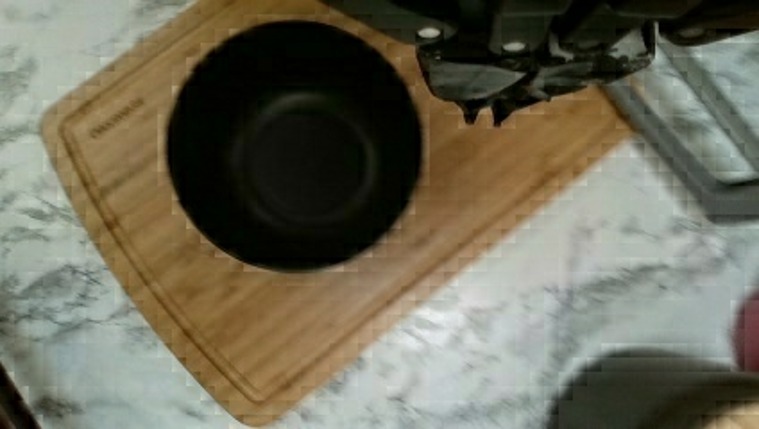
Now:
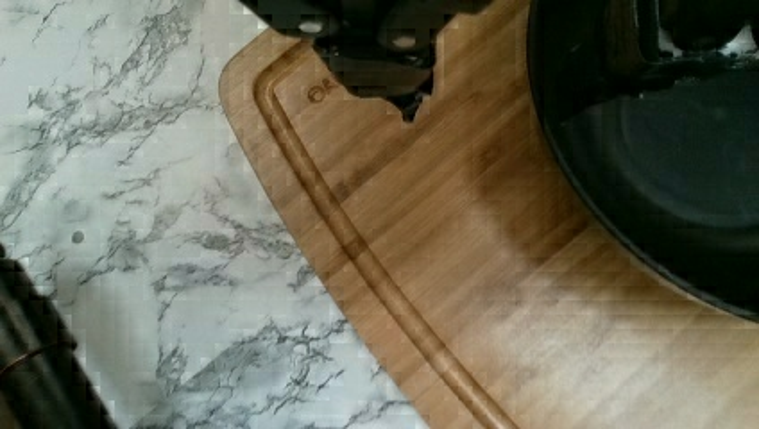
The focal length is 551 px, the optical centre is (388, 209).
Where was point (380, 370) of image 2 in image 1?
[124, 290]
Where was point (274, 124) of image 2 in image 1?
[71, 148]
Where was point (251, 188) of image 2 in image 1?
[57, 184]
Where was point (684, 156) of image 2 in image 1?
[290, 182]
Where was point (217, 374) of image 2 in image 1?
[36, 290]
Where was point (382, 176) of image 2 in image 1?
[130, 183]
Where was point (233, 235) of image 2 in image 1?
[49, 211]
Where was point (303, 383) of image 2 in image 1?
[85, 296]
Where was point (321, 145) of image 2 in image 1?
[96, 164]
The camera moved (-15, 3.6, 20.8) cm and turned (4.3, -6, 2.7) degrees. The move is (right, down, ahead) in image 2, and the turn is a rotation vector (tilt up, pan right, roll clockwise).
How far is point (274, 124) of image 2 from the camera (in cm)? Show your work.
Same point in image 1: (71, 148)
Lens distortion: small
Without the rotation = (71, 148) rotated by (-4.3, 6, -2.7) degrees = (143, 205)
Shift in x = 143 − 274 = -131 px
Pixels from centre = 143 − 388 = -245 px
Depth = (focal length × move right − pixels from centre × move ahead) ÷ shift = (551 × (-15) − (-245) × 20.8) ÷ (-131) = (-8265 − (-5096)) ÷ (-131) = -3169 ÷ (-131) = 24.2 cm
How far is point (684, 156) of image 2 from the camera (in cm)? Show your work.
Same point in image 1: (290, 182)
Lens distortion: small
Without the rotation = (290, 182) rotated by (-4.3, 6, -2.7) degrees = (349, 227)
Shift in x = 349 − 684 = -335 px
Pixels from centre = 349 − 388 = -39 px
Depth = (focal length × move right − pixels from centre × move ahead) ÷ shift = (551 × (-15) − (-39) × 20.8) ÷ (-335) = (-8265 − (-811.2)) ÷ (-335) = -7453.8 ÷ (-335) = 22.3 cm
